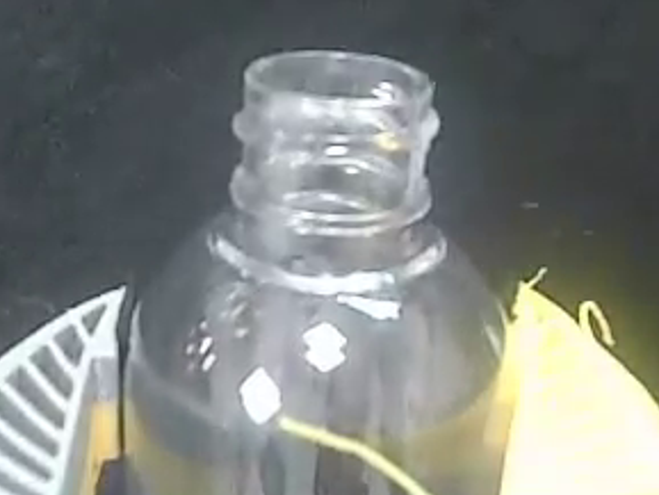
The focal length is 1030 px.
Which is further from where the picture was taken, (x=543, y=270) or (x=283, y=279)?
(x=543, y=270)

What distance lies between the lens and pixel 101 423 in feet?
0.382

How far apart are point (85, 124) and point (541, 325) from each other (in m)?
0.113

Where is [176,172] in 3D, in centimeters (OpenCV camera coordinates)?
(-3.0, -1.5, 20.4)

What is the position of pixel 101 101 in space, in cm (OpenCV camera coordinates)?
(-4.6, -2.9, 20.5)

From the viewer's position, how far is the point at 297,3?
200mm

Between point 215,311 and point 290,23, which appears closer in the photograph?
point 215,311

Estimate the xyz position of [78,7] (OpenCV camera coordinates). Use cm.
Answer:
(-5.1, -4.8, 20.5)

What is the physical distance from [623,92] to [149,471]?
11.9cm

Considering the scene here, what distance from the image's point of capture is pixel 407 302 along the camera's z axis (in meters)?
0.116

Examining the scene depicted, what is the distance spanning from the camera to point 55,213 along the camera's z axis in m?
0.207

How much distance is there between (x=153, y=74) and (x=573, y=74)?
8.1cm

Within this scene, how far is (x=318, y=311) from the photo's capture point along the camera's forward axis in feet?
0.378

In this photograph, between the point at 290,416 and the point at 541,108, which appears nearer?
the point at 290,416

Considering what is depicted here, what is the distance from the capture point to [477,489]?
118mm

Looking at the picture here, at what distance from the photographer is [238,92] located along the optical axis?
0.202m

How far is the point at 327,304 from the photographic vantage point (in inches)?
4.55

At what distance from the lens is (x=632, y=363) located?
19.7 centimetres

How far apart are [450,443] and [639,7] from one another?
0.364 feet

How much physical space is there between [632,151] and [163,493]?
0.116m

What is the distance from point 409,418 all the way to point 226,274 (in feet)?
0.086
